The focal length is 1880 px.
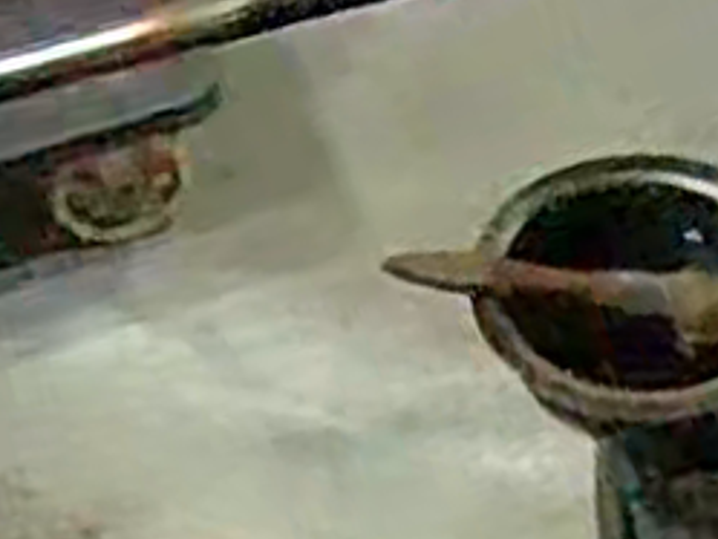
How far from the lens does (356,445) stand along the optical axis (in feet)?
5.42

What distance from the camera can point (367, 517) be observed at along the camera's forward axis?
159.4 centimetres

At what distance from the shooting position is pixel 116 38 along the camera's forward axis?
2.107ft

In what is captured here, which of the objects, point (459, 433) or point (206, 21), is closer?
point (206, 21)

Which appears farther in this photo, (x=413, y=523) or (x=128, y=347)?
(x=128, y=347)

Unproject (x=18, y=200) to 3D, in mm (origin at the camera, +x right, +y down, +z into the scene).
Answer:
(-334, -68, 1845)

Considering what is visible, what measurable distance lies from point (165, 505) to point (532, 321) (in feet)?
3.09

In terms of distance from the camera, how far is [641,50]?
1.73 meters

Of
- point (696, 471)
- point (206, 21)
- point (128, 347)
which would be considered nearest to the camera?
point (206, 21)

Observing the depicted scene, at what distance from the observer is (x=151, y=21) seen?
637 millimetres

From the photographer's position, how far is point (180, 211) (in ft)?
6.20

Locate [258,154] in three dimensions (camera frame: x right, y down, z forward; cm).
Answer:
(-9.9, -11.4, 185.2)

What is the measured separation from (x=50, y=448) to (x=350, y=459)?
271 mm

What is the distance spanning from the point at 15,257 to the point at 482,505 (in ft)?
1.95

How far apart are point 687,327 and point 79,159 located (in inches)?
43.87

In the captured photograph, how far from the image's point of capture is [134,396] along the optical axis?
1720 mm

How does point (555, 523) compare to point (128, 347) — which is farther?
point (128, 347)

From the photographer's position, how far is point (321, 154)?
1.86m

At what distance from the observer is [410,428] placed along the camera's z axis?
5.403 ft

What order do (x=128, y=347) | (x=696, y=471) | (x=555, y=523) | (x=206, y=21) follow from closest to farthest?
(x=206, y=21)
(x=696, y=471)
(x=555, y=523)
(x=128, y=347)

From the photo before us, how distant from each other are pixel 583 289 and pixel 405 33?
1038 millimetres

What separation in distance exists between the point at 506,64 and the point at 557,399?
3.595 feet

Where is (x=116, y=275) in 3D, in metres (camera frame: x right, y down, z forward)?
(-0.239, 0.006, 1.864)
